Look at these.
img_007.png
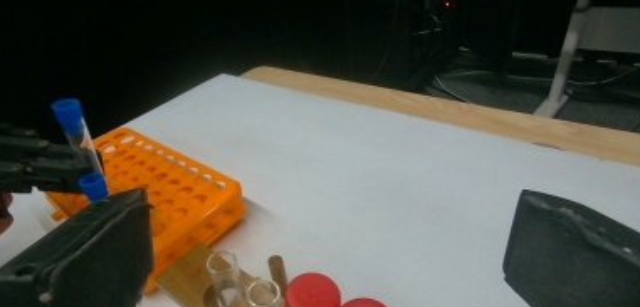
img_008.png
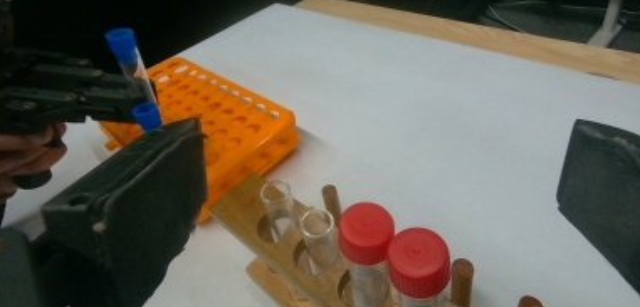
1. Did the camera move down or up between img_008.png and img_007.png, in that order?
up
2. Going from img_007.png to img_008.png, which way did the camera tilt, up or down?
down
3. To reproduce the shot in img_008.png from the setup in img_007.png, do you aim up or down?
down
